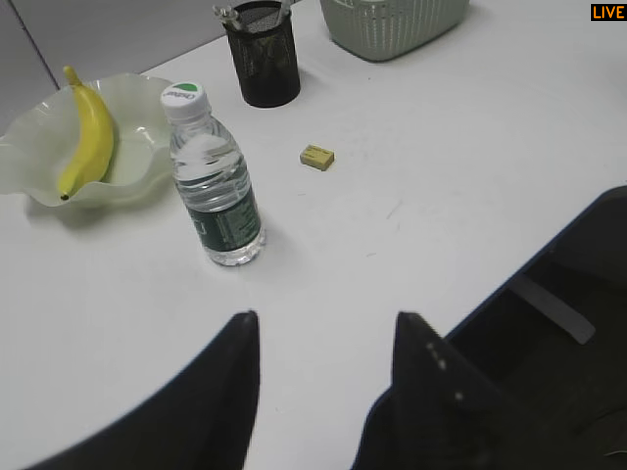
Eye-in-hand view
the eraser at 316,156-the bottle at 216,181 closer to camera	bottle
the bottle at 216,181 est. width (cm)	5.6
